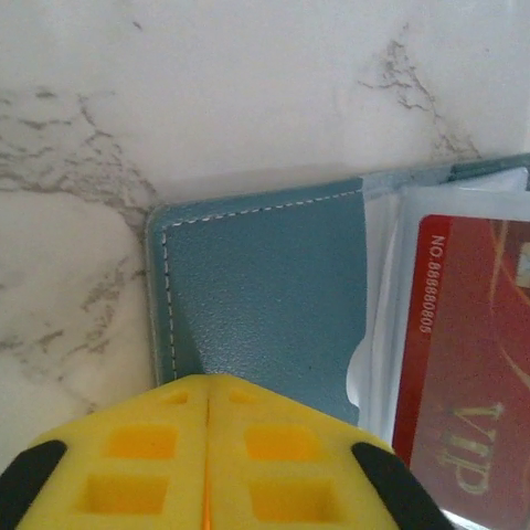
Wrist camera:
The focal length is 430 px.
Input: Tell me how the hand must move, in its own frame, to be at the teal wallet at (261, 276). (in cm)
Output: It needs 1 centimeter to the right, 2 centimeters up and 1 centimeter forward.
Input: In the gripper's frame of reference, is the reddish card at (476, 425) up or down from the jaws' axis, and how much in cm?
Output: I'd say 2 centimeters down.
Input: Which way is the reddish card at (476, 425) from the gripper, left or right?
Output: Looks like right.
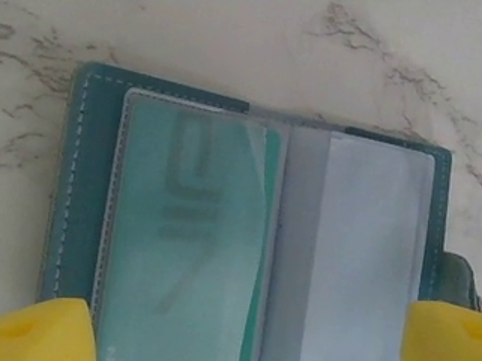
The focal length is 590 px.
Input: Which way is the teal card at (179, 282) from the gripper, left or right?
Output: Looks like left.
